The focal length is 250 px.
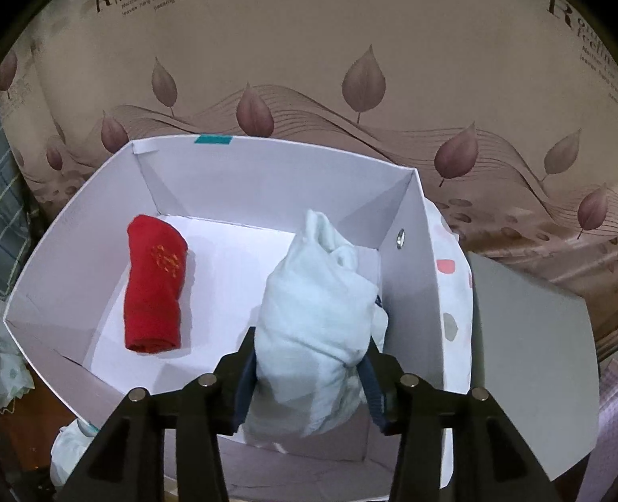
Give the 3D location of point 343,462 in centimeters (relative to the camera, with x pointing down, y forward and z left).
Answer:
(16.4, 13.8, -2.8)

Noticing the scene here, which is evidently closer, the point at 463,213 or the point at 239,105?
the point at 239,105

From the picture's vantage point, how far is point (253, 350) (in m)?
0.094

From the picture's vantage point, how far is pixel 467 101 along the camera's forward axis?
0.204 metres

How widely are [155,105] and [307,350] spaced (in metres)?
0.424

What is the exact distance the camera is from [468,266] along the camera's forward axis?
30.1 centimetres

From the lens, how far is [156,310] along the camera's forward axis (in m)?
0.165

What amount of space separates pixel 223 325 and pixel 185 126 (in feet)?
1.076

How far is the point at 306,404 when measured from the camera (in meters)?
0.089

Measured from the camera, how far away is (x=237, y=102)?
0.962ft

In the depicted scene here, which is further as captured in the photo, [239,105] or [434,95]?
[239,105]

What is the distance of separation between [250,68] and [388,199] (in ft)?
0.782

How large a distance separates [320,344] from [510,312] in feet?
1.158

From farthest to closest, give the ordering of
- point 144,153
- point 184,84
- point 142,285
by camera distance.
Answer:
point 184,84
point 144,153
point 142,285

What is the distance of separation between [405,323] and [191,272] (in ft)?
0.672

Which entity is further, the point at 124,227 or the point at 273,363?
the point at 124,227

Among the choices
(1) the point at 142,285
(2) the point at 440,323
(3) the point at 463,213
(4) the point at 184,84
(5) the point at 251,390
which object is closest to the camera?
(5) the point at 251,390

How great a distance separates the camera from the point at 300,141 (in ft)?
1.116

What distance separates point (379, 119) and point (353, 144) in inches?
2.28

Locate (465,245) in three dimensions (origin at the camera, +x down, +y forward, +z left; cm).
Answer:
(-1.5, 40.5, -29.9)

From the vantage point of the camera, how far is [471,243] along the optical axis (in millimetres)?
390

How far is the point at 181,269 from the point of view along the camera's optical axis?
0.680 feet

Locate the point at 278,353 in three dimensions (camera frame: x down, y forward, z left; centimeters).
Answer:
(4.0, 9.0, 1.2)
